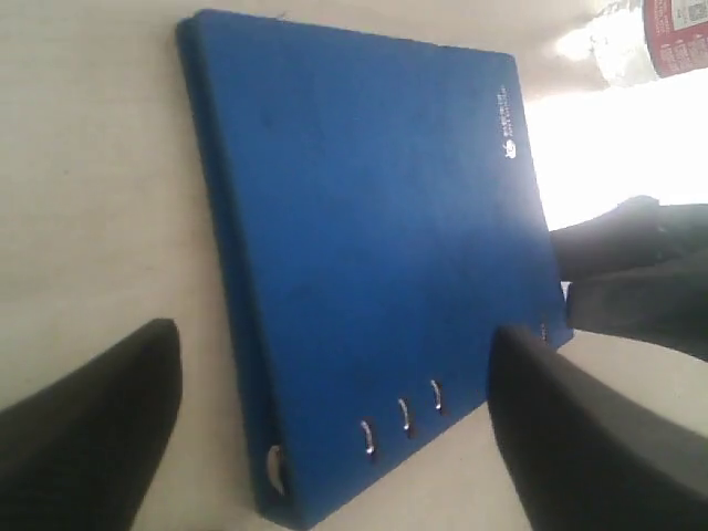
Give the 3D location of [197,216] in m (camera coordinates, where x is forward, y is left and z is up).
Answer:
(0.160, 0.045, 0.007)

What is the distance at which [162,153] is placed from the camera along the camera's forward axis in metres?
0.154

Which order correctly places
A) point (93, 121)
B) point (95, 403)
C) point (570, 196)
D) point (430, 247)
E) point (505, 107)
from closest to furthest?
point (95, 403) → point (93, 121) → point (430, 247) → point (505, 107) → point (570, 196)

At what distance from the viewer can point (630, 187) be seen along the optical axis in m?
0.427

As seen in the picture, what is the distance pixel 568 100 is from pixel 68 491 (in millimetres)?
356

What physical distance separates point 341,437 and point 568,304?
16.6 cm

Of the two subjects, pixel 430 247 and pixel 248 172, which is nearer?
pixel 248 172

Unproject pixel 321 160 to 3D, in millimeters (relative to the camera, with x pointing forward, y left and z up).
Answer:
(174, 10, 26)

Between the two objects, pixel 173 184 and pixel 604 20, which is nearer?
pixel 173 184

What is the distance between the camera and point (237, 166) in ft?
0.501

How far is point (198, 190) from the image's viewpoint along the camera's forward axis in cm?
16.1

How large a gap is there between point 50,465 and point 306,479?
103 millimetres

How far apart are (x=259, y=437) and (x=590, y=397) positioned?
0.102 m

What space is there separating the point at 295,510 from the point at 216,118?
0.112 m

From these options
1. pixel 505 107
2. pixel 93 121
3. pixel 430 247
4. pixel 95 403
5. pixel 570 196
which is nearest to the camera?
pixel 95 403

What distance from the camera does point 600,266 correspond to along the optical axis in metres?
0.278

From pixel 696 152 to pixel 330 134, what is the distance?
537 mm

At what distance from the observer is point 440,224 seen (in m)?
0.214

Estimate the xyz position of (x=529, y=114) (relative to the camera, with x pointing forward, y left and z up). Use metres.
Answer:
(0.312, -0.101, 0.072)

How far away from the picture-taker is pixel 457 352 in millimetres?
211

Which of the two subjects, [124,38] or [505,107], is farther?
[505,107]

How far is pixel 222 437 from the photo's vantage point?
15.8cm

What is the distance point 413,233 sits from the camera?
201mm
